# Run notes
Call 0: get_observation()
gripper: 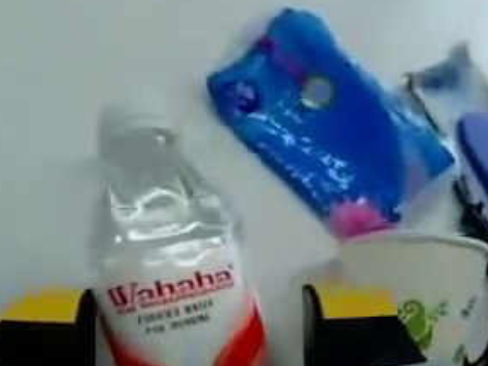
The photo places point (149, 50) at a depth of 192 millimetres.
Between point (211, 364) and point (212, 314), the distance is 15 millimetres.
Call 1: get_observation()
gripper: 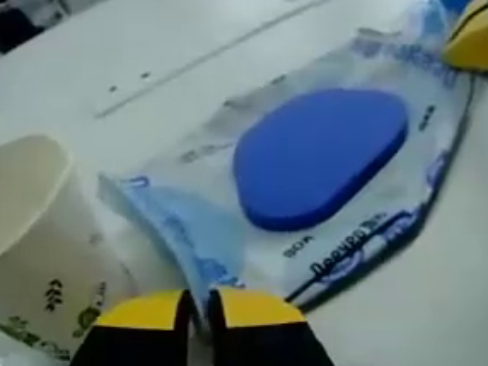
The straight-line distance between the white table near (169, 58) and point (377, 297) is 299 millimetres.
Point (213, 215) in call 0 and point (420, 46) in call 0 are 271 millimetres apart.
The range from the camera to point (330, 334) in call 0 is 83 millimetres.
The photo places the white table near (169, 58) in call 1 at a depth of 342 millimetres.
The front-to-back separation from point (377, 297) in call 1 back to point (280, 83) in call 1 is 96 millimetres.
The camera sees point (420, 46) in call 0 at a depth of 282 millimetres.
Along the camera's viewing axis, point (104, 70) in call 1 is 370 millimetres out.
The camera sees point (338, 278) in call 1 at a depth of 134 millimetres.
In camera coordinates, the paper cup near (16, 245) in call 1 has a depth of 80 millimetres.
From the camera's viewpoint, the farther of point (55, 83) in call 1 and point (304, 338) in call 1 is point (55, 83) in call 1.
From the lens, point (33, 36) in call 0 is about 172 millimetres away.
